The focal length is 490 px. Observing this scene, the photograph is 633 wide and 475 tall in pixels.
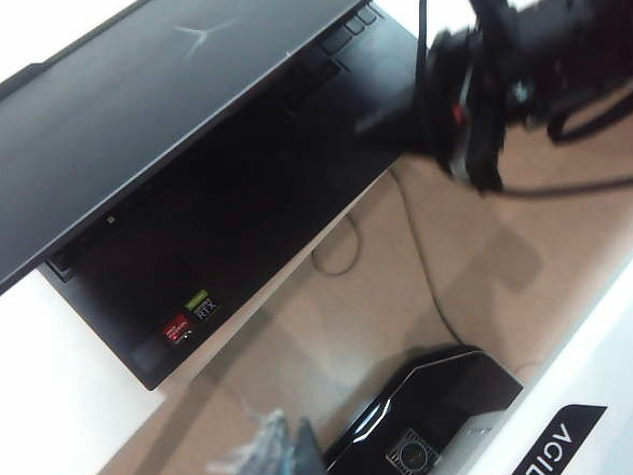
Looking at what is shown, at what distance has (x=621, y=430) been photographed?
0.362 meters

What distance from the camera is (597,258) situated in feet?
3.968

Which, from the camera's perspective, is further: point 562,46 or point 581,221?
point 581,221

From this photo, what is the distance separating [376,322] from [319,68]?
2.612ft

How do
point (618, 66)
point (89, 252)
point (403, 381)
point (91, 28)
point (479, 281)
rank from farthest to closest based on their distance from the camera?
1. point (479, 281)
2. point (403, 381)
3. point (91, 28)
4. point (89, 252)
5. point (618, 66)

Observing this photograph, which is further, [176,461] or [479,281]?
[479,281]

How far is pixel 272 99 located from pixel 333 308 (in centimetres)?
77.8

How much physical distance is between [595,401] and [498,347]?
2.631 feet

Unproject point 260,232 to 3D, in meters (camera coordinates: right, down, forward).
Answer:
(-0.042, -0.004, 0.374)

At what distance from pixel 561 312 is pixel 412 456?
0.522 m

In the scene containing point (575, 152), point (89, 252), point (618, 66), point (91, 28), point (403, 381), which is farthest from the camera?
point (575, 152)

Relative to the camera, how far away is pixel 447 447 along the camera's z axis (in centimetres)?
94.6

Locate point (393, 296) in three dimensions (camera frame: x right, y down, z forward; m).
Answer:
(0.182, 0.139, 1.149)

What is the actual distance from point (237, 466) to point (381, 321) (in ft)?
1.429

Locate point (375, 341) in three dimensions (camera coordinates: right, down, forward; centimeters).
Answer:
(13.5, 23.9, 111.5)

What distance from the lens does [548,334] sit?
3.765ft

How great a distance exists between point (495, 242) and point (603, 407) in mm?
876

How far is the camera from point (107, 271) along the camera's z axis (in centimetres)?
35.8

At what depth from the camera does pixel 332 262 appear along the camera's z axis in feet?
3.824

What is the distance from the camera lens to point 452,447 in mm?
925

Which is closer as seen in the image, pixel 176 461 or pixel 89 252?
pixel 89 252

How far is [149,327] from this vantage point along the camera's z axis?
1.142ft

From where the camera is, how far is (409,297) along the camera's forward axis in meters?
1.150
